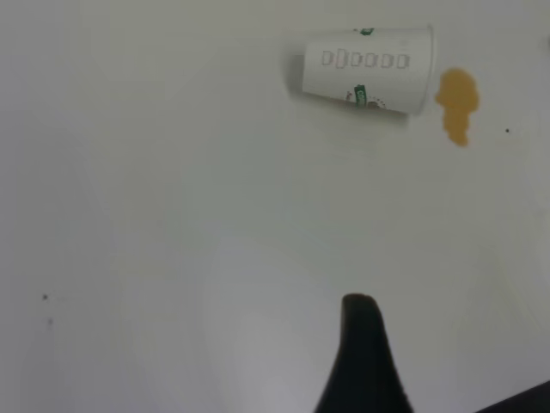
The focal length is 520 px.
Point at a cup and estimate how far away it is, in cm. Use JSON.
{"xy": [371, 68], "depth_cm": 47.9}
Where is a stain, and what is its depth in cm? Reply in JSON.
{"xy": [457, 96], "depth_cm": 57.9}
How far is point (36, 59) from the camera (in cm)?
52.4
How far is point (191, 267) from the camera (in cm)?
46.9
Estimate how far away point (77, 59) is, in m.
0.532
